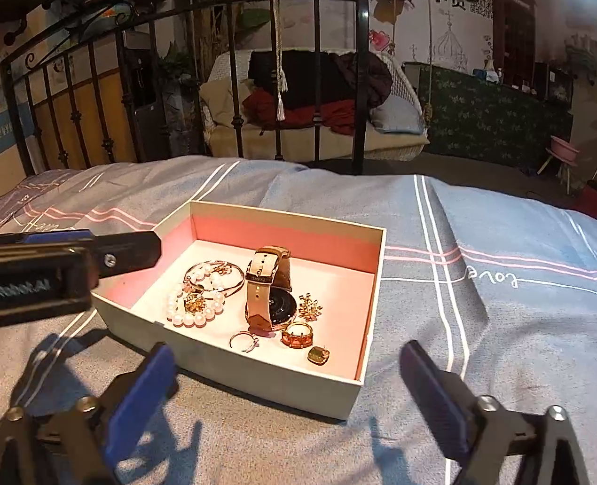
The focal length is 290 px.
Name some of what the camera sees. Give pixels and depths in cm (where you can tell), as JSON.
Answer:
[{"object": "pearl bracelet", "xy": [200, 321]}, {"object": "wide gold ring", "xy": [297, 333]}, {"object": "shallow pink-lined box", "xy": [266, 385], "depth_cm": 14.7}, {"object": "flower brooch", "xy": [310, 306], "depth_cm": 22.4}, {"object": "thin ring", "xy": [243, 340]}, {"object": "tan-strapped watch", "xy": [264, 286], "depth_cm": 18.6}]

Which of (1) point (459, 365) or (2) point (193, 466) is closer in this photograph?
(2) point (193, 466)

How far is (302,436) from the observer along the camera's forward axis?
0.457 ft

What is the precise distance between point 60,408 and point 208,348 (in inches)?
5.30

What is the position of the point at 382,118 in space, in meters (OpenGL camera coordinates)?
(0.414, 0.609, -1.282)

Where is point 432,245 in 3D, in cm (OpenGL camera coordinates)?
(14.9, -0.1, -29.9)

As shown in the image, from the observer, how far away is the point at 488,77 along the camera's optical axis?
1791 mm

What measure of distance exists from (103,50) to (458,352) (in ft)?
3.599

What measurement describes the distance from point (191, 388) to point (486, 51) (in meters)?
3.180

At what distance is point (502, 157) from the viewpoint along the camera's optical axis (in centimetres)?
202.8

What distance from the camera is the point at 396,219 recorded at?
0.332 m

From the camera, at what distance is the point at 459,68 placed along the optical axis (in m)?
2.010

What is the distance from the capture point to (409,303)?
228 millimetres

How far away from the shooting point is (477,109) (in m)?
1.855

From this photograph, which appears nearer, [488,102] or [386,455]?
[386,455]

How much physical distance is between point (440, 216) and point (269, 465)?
12.83 inches

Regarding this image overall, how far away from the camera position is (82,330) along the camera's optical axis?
0.627 feet
